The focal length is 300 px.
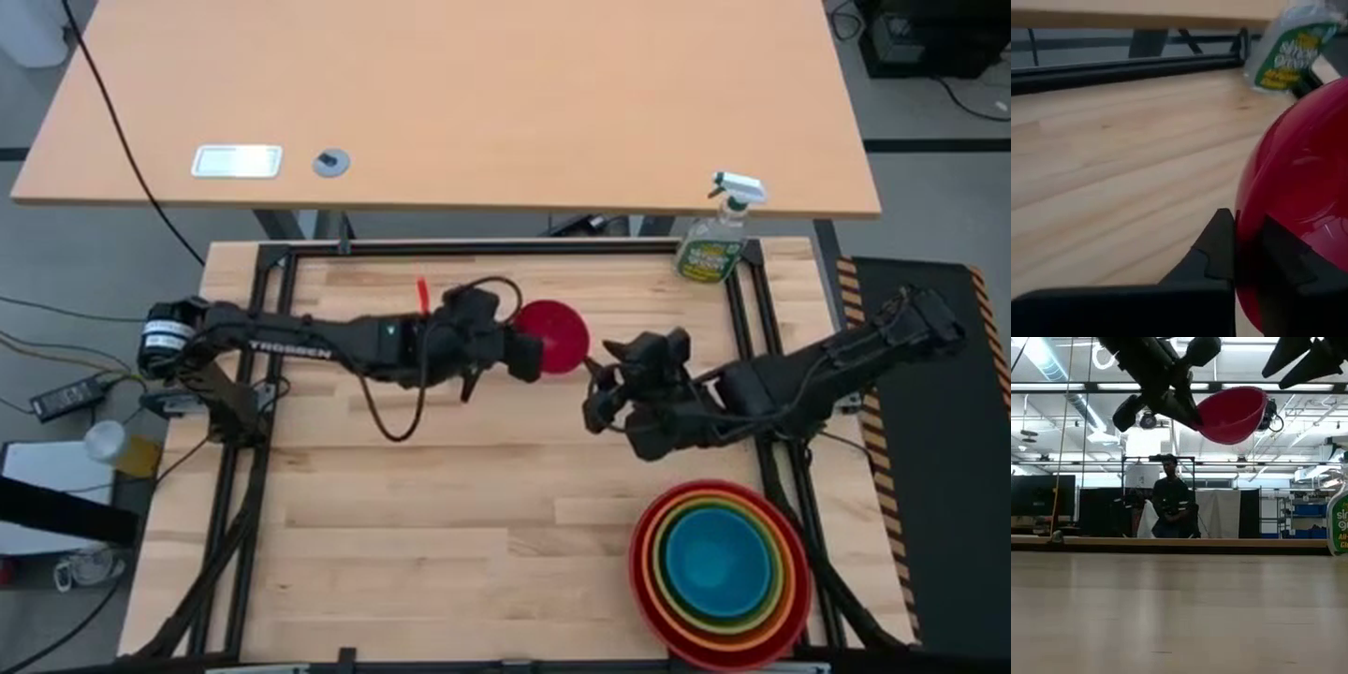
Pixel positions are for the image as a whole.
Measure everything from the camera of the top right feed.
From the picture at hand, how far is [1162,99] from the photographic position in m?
0.428

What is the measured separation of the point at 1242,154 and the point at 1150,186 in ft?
0.471

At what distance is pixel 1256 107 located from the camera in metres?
0.485

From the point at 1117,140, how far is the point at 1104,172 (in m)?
0.047

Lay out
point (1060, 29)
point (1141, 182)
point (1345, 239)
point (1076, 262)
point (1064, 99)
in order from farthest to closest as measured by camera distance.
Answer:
point (1060, 29)
point (1064, 99)
point (1141, 182)
point (1076, 262)
point (1345, 239)

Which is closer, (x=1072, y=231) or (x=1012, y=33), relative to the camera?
(x=1072, y=231)

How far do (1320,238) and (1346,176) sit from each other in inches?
1.26

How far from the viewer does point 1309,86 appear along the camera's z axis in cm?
53.7

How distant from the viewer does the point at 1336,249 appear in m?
0.136

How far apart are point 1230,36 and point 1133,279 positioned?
1.479 feet

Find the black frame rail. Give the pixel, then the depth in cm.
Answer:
(1079, 76), 38.6 cm

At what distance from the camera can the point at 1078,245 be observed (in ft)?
0.967

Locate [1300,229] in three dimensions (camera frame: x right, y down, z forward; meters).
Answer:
(0.057, 0.029, 0.135)

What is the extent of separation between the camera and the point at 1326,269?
60 millimetres

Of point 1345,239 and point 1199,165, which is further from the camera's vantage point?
point 1199,165

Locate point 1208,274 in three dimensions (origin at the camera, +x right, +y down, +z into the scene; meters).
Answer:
(0.006, 0.021, 0.061)

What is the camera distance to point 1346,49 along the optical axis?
248.9cm

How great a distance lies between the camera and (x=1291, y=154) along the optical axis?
8.0cm
